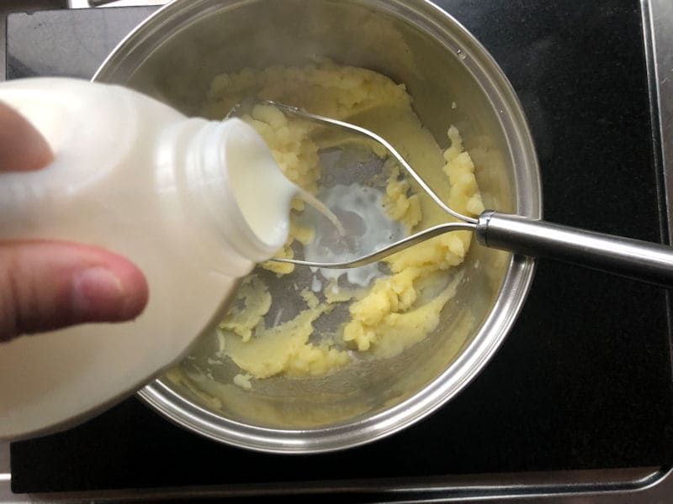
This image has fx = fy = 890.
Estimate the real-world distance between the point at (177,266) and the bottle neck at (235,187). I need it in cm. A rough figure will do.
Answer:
My estimate is 3 cm.
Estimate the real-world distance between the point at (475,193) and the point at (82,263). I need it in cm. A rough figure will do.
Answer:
My estimate is 16 cm.
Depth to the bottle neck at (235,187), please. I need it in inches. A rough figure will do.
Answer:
10 in, roughly.
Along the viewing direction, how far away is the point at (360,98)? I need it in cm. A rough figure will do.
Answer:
Roughly 34 cm.
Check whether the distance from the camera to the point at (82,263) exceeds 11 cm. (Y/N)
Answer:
Y
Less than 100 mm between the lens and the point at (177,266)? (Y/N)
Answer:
N
